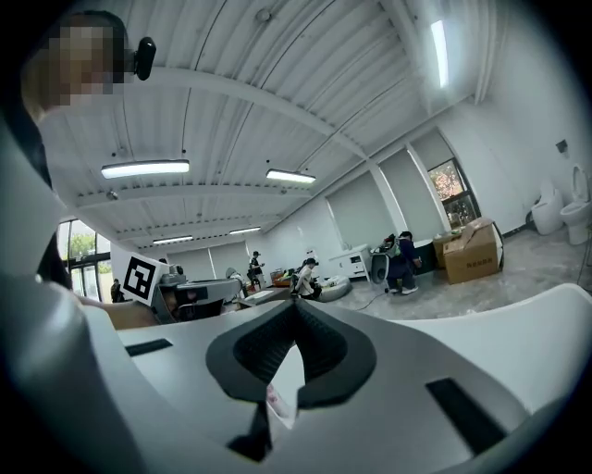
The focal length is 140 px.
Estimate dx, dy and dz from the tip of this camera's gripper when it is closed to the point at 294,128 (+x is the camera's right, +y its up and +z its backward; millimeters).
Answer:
(-55, 1621, -1688)

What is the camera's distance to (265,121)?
1544mm

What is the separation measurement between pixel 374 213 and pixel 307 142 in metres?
2.218

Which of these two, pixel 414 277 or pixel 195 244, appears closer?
pixel 414 277

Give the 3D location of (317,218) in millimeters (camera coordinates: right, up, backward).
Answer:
(577, 452, -4213)

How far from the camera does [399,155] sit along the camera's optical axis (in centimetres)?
250.3

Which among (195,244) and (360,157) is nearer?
(360,157)

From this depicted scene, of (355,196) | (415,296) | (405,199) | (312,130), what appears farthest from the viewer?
(355,196)

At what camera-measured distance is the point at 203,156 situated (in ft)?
5.537

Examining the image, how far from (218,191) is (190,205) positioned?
990mm

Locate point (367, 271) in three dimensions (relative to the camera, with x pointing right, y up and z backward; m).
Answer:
(1.554, -0.856, -2.919)

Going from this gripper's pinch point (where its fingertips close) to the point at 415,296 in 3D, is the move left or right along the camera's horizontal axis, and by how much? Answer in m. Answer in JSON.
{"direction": "right", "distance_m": 1.614}

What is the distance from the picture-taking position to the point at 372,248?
3.262 m

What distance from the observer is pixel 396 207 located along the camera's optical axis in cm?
272.0

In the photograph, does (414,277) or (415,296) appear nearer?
(415,296)

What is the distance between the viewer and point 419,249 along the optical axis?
6.580 feet

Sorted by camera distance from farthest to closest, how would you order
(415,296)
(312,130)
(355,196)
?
(355,196), (312,130), (415,296)

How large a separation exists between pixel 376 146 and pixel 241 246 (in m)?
4.946

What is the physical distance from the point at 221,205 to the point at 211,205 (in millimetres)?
250

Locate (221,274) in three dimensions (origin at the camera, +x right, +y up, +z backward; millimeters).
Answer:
(-2498, -1319, -4110)

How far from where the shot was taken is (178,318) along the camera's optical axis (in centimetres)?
16.2

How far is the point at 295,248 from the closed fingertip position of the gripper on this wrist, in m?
4.802

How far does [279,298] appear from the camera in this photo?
60.52 inches

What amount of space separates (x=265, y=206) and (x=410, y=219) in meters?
3.843

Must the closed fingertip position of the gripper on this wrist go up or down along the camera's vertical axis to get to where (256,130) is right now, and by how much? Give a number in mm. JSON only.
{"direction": "up", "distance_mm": 1473}

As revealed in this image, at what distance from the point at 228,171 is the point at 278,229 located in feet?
9.836

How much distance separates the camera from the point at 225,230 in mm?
4199
